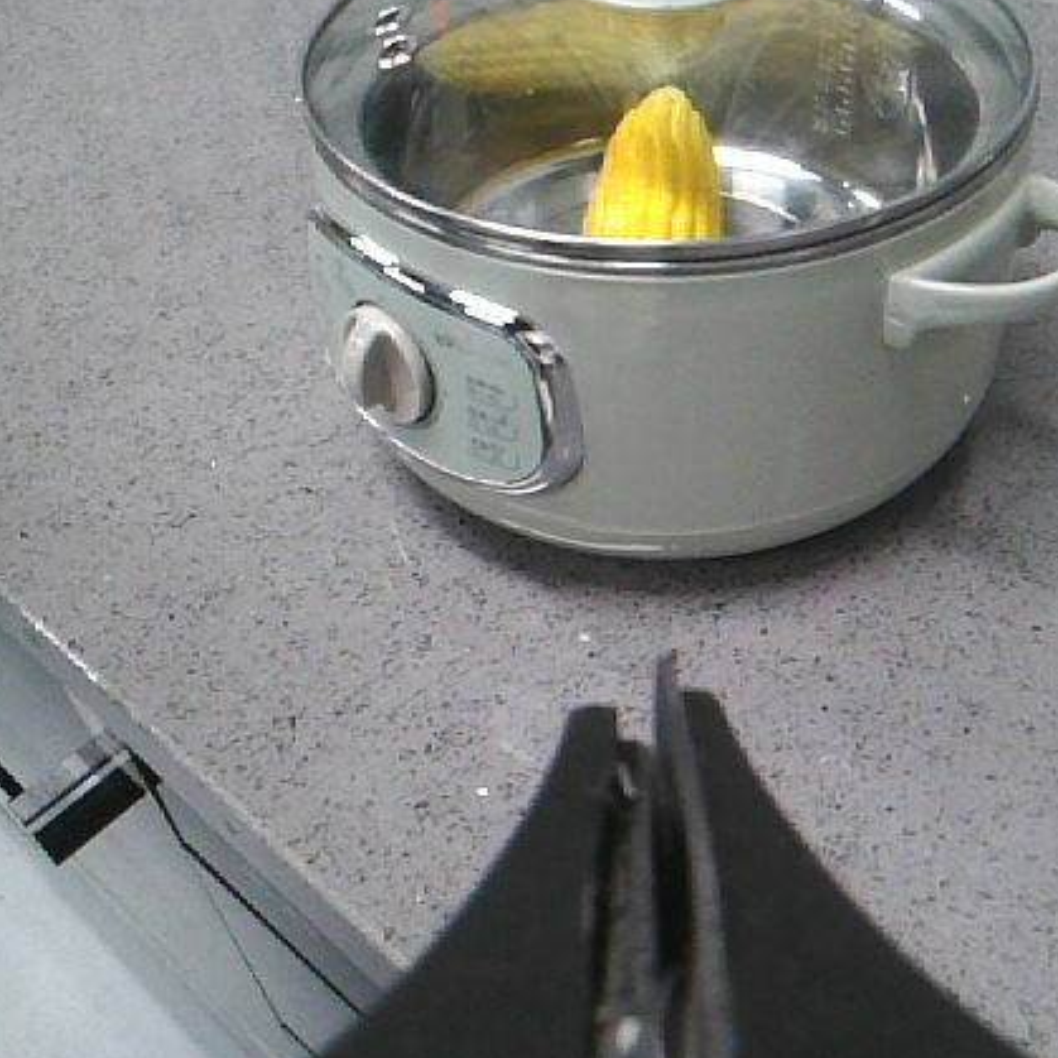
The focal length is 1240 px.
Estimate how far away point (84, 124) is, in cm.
66.4
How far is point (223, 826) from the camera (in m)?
0.379
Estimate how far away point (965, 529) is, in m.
0.438
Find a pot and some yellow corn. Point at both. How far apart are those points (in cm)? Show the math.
Pot: pixel (723, 395), depth ≈ 35.3 cm
Yellow corn: pixel (657, 193), depth ≈ 42.6 cm
Offset across the image ≈ 7.5 cm
Depth offset = 42.6 - 35.3 = 7.3 cm
Distance = sqrt(offset across the image^2 + depth offset^2) = sqrt(7.5^2 + 7.3^2) = 10.5 cm
